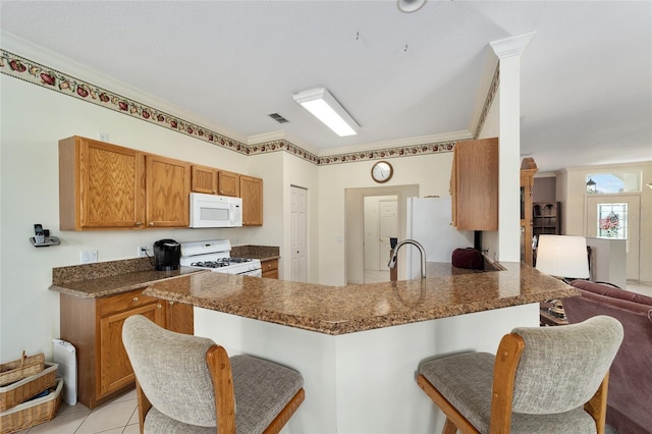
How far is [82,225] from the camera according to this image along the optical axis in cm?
201

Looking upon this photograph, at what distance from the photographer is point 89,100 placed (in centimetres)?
231

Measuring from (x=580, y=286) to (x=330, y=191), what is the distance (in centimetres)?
350

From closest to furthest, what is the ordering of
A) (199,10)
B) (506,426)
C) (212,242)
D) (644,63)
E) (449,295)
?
(506,426) → (449,295) → (199,10) → (644,63) → (212,242)

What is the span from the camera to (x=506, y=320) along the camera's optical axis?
1254 mm

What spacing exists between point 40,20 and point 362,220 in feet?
16.4

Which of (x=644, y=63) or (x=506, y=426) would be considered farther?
(x=644, y=63)

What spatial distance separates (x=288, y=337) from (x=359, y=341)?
0.28 metres

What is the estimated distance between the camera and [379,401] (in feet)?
3.34

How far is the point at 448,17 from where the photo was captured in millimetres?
1669

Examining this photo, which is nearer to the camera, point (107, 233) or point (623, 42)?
point (623, 42)

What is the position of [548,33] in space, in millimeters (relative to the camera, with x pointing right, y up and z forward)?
(1490, 1231, 1769)

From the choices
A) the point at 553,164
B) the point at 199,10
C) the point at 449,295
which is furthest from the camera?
the point at 553,164

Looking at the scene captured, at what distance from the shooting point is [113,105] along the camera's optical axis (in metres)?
2.47

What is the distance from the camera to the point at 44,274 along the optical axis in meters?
2.02

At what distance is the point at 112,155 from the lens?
2.23 meters

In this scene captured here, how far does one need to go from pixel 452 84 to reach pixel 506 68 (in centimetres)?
65

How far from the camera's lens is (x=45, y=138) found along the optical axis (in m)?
2.06

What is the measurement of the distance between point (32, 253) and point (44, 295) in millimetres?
339

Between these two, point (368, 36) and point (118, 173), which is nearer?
point (368, 36)

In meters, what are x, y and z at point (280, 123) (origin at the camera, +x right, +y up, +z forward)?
(-0.60, 1.23, 3.49)

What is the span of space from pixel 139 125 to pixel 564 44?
146 inches

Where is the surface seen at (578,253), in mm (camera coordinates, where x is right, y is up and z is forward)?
(1984, -285, 2078)
